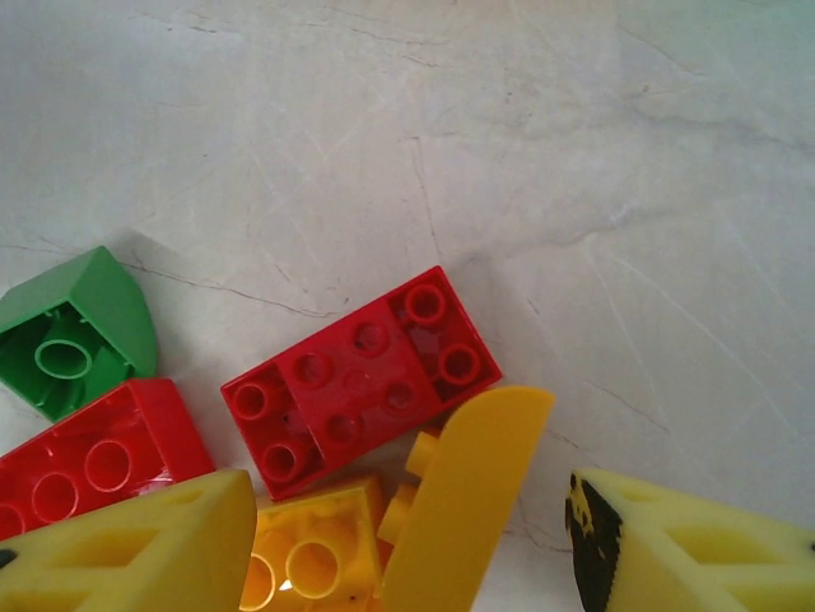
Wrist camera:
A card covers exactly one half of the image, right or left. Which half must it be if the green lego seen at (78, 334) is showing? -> right
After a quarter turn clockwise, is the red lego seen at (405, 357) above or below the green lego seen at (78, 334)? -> below
